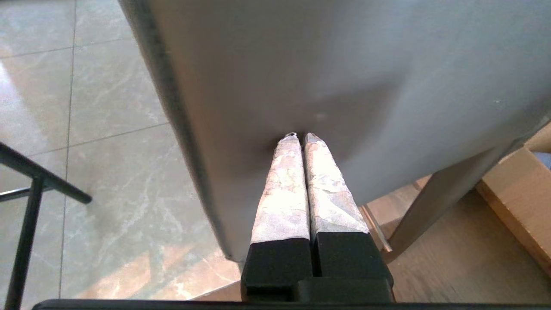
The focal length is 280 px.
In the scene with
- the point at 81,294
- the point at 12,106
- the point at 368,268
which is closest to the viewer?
the point at 368,268

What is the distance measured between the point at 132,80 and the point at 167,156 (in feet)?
1.49

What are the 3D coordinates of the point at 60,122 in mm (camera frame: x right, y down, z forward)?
(-795, -136, 1014)

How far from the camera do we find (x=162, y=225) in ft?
2.65

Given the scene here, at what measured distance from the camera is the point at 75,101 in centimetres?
107.9

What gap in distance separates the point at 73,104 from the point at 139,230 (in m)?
0.63

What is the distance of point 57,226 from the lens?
787mm

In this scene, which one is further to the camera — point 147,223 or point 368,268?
point 147,223

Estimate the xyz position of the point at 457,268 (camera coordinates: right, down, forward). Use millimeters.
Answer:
(507, 307, 786)

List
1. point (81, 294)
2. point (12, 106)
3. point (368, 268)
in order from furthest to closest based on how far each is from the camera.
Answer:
point (12, 106) > point (81, 294) > point (368, 268)

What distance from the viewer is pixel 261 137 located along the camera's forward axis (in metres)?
0.14

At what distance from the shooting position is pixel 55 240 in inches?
30.07

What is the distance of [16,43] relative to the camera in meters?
1.27

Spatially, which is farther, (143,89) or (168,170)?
(143,89)

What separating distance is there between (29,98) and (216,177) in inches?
52.26

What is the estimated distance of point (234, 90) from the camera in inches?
4.42

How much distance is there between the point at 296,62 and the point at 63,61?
1503 millimetres

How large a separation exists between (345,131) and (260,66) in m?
0.07

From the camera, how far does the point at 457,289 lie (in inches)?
29.63

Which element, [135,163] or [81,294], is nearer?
[81,294]

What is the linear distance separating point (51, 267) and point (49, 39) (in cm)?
113.0

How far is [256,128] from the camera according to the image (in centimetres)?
13.6

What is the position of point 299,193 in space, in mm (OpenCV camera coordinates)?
(8, 12, 101)
